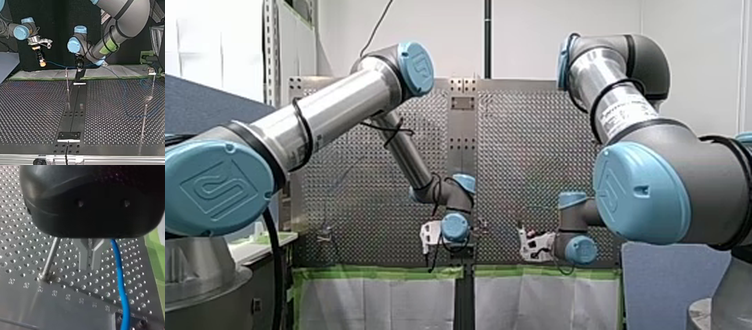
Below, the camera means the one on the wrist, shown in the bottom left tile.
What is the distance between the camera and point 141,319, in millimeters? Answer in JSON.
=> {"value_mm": 300}
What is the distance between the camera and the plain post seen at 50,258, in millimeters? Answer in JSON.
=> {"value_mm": 276}
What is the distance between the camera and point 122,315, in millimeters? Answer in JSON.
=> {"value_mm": 281}
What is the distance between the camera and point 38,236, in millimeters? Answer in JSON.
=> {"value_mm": 358}
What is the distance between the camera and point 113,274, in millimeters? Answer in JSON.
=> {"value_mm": 357}
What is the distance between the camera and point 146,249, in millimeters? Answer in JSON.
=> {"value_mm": 446}
